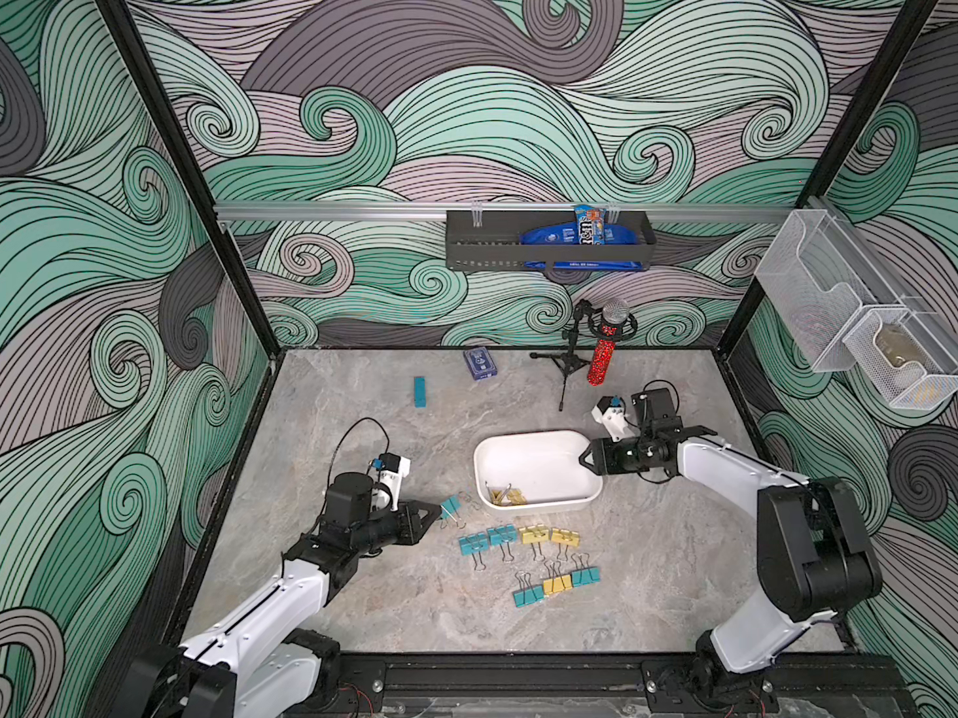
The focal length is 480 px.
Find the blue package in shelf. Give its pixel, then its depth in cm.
(567, 233), 93.8 cm
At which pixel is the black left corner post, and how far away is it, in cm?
(115, 12), 71.3 cm
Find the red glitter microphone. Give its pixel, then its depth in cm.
(617, 310), 92.0 cm
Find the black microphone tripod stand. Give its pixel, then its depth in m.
(578, 327), 1.047 m
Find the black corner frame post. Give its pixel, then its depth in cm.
(914, 16), 71.6 cm
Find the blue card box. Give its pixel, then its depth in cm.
(481, 365), 118.0 cm
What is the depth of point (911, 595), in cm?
74.4
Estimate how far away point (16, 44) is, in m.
0.584
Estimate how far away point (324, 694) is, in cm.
66.2
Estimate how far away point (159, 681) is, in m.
0.441
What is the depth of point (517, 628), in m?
0.808
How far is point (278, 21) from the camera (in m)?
0.757
